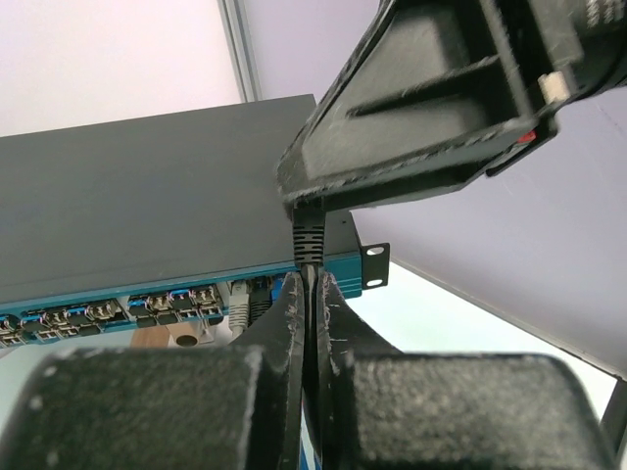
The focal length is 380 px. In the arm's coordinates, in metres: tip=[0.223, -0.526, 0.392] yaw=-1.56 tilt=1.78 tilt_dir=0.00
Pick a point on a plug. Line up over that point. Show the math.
Plug: at (308, 235)
Spot straight below the gripper: (324, 374)
Error right in the picture: about -0.001 m
Error up in the picture: about 0.018 m
Picture right, in the arm's axes = (cos(yaw), sin(yaw)) = (cos(-1.56), sin(-1.56)) = (0.011, -1.000)
Picture up, in the arm's axes = (-sin(yaw), cos(yaw)) = (1.000, 0.011)
Move = error right * picture right + error up * picture up = -0.001 * (0.011, -1.000) + 0.018 * (1.000, 0.011) = (0.018, 0.001) m
New position = tip + move = (0.223, -0.526) + (0.018, 0.001) = (0.241, -0.525) m
Length of the move = sqrt(0.018^2 + 0.001^2) = 0.018 m
Lined up before moving (within 0.02 m)? 0.018 < 0.02, so yes
